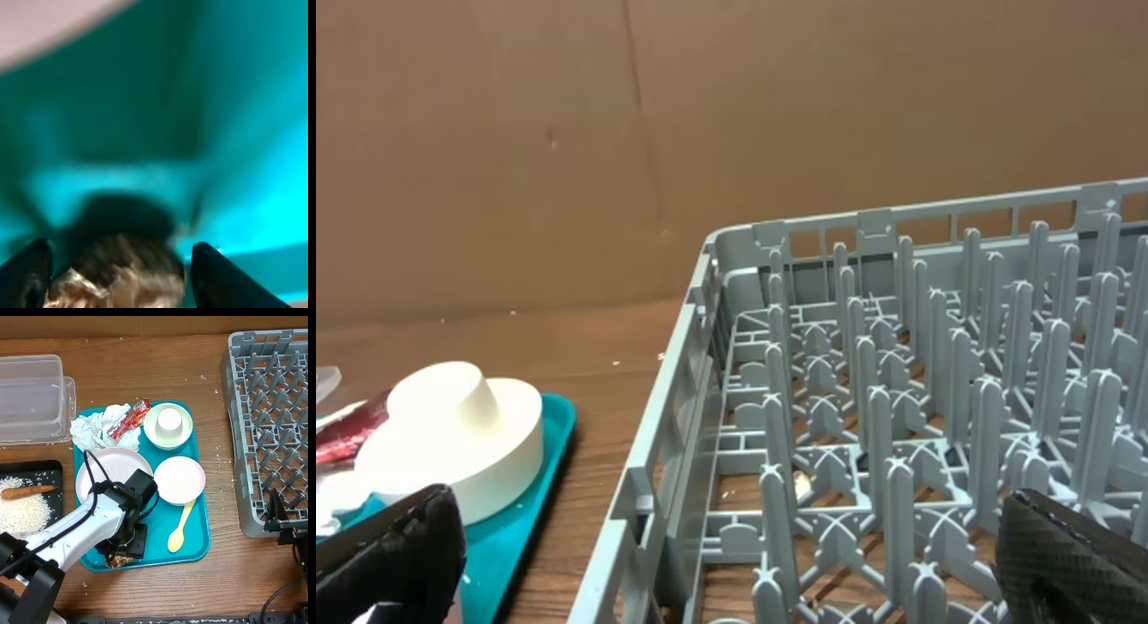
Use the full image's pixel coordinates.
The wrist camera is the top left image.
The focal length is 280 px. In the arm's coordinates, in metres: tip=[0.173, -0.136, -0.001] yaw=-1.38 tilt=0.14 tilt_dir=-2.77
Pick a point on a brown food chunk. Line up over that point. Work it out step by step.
Brown food chunk: pixel (117, 274)
Where the gripper would land: (119, 253)
Gap right in the picture ≈ -0.001 m
Gap up in the picture ≈ 0.001 m
Picture right, in the arm's axes = (cos(yaw), sin(yaw)) = (cos(-1.38), sin(-1.38)) = (0.190, -0.982)
Picture up, in the arm's axes = (-sin(yaw), cos(yaw)) = (0.982, 0.190)
Move = gap right * picture right + gap up * picture up = -0.001 * (0.190, -0.982) + 0.001 * (0.982, 0.190) = (0.001, 0.001) m
Target = tip + move = (0.173, -0.136) + (0.001, 0.001) = (0.174, -0.135) m
Length of the move = sqrt(0.001^2 + 0.001^2) = 0.001 m
Lined up already (within 0.02 m)? 0.001 < 0.02, so yes
